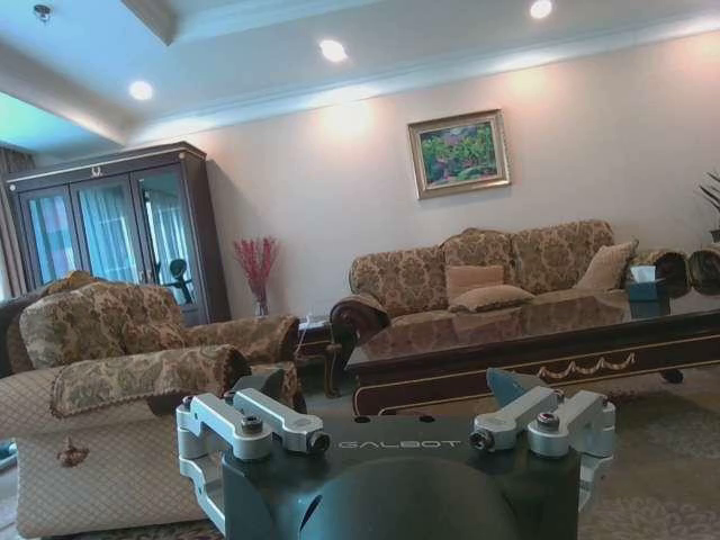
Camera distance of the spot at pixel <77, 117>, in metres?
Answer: around 3.389 metres
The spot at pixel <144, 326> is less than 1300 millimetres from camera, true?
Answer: no
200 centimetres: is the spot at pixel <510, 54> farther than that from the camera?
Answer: yes
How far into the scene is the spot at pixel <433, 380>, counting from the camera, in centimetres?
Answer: around 170.5 centimetres
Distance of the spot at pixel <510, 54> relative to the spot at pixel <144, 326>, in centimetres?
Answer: around 353.2 centimetres
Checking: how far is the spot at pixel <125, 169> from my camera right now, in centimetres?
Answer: around 357.8 centimetres
